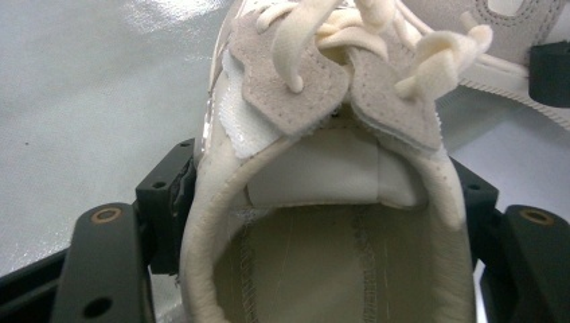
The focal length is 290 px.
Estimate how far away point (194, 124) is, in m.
0.148
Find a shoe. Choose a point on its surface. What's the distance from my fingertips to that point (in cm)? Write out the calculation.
Where the fingertips would meet: at (298, 149), depth ≈ 10.8 cm
Shoe: at (326, 240), depth ≈ 9.9 cm
Ahead = object depth - fingertip depth = 9.9 - 10.8 = -0.9 cm
Right of the fingertips ≈ 0.9 cm
Down from the fingertips ≈ 3.1 cm
Straight-line distance = sqrt(ahead^2 + right^2 + down^2) = sqrt((-0.9)^2 + 0.9^2 + 3.1^2) = 3.4 cm
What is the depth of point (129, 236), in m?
0.062
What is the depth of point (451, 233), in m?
0.067
